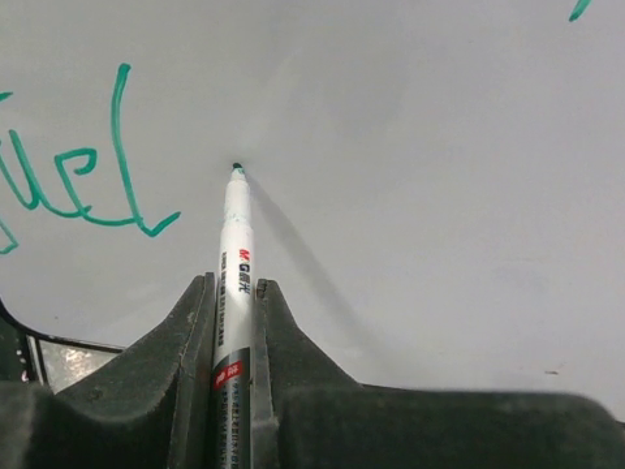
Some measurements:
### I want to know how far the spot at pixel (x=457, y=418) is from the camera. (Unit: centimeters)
3 centimeters.

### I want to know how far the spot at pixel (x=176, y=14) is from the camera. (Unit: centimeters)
15 centimeters.

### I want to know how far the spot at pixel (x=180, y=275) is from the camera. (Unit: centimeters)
23 centimeters.

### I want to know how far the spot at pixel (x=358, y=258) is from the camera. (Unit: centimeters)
22 centimeters.

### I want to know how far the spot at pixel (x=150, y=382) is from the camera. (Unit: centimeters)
8 centimeters.

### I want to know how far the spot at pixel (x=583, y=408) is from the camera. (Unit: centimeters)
4 centimeters.

